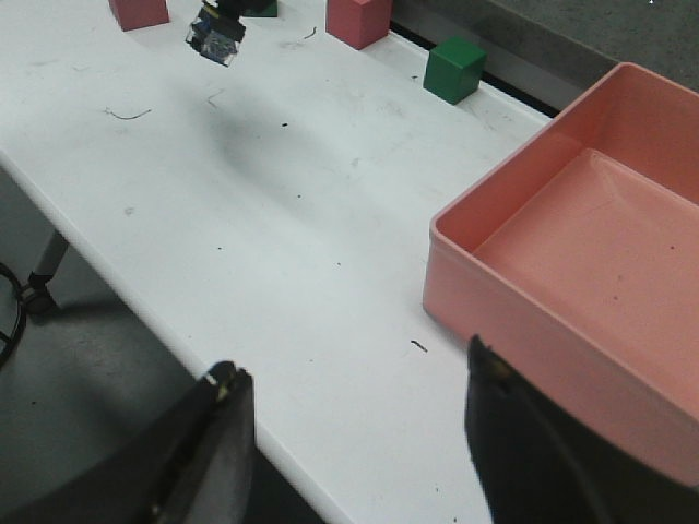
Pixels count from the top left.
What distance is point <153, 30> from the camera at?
687 millimetres
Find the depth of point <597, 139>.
575 millimetres
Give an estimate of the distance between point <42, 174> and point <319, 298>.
299 millimetres
